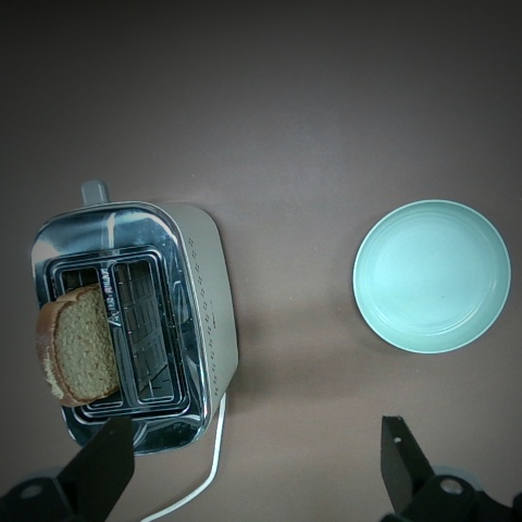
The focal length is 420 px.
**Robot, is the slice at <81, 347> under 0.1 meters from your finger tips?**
No.

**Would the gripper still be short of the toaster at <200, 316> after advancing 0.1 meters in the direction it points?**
Yes.

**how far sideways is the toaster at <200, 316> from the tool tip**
0.073 meters to the left.

